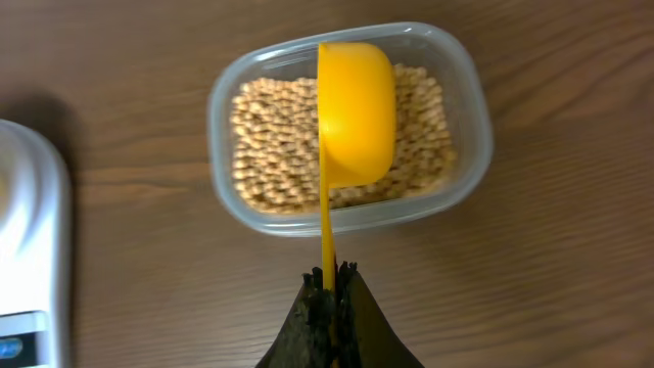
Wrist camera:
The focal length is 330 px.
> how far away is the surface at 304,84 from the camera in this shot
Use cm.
approx. 22.5 centimeters
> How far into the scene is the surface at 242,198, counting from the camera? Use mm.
approx. 194 millimeters
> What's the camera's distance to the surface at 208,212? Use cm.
approx. 26.5 centimeters
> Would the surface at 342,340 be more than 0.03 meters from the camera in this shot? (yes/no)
yes
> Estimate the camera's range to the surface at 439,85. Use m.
approx. 0.215 meters
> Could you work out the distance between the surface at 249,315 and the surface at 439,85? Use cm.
approx. 21.0 centimeters
